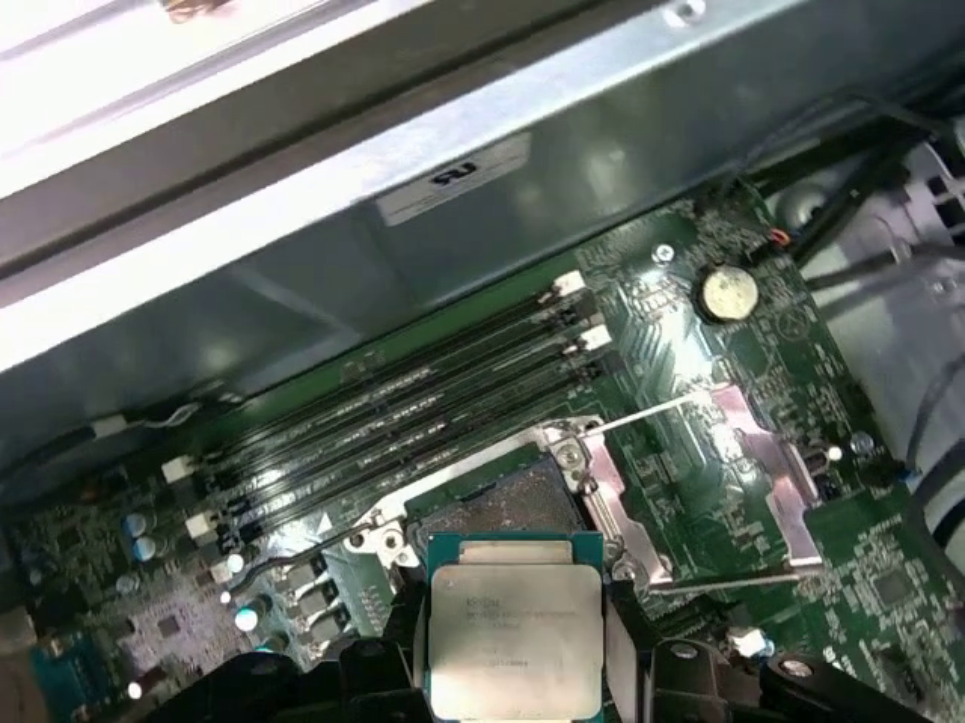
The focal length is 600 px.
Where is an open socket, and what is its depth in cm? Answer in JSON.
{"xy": [505, 505], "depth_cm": 21.4}
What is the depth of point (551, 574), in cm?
14.9
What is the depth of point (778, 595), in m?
0.216
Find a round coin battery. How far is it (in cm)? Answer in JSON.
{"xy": [727, 288], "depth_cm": 21.6}
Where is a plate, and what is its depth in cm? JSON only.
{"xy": [754, 454], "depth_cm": 17.4}
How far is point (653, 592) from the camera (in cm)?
20.1
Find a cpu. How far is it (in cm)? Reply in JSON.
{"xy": [516, 618], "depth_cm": 14.8}
